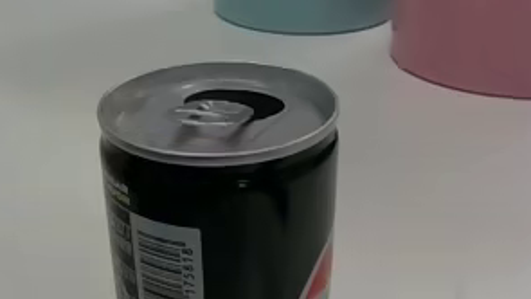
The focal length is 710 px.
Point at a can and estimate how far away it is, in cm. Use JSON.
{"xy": [218, 281], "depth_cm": 14.6}
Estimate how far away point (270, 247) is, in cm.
14.5
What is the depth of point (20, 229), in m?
0.301
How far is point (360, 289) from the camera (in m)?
0.264
